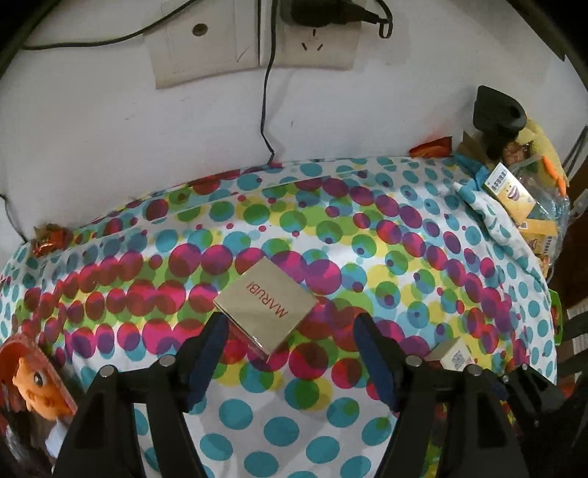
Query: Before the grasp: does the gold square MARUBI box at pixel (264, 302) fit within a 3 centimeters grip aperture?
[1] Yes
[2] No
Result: [2] No
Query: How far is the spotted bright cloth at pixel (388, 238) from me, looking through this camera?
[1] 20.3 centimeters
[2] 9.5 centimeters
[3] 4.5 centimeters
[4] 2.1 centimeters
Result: [1] 20.3 centimeters
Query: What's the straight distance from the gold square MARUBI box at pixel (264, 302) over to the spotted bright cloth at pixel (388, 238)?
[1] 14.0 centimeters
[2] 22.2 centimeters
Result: [1] 14.0 centimeters
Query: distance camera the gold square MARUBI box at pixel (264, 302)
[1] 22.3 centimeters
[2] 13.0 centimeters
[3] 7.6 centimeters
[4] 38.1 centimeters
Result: [2] 13.0 centimeters
